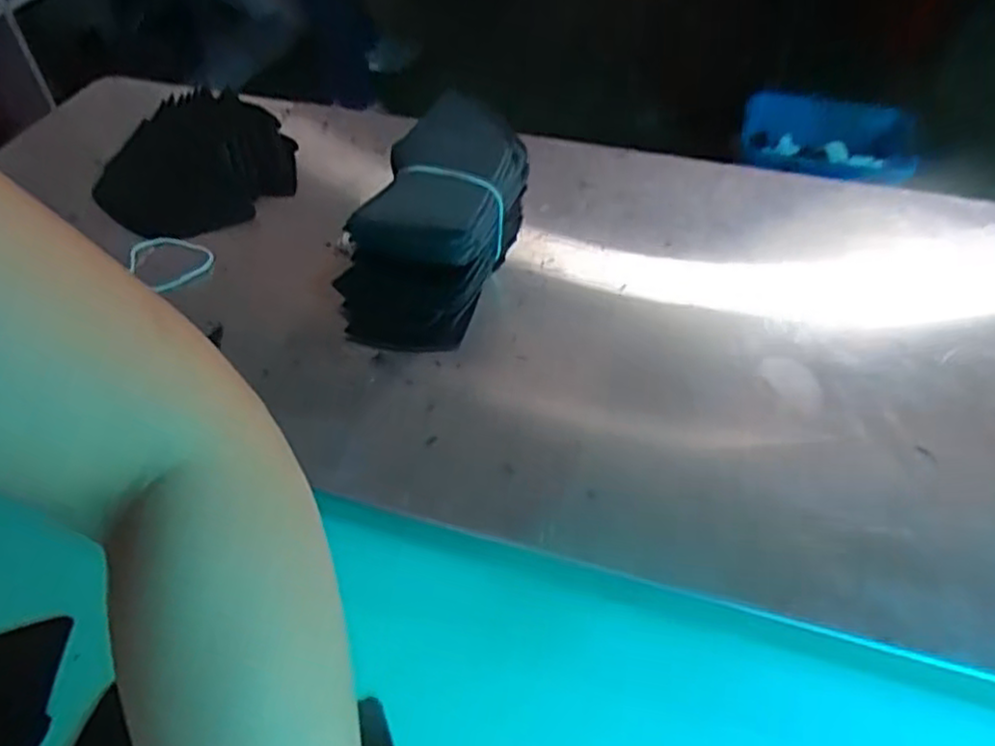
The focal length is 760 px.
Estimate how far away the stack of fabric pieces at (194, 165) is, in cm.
56.2
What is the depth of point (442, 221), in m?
0.432
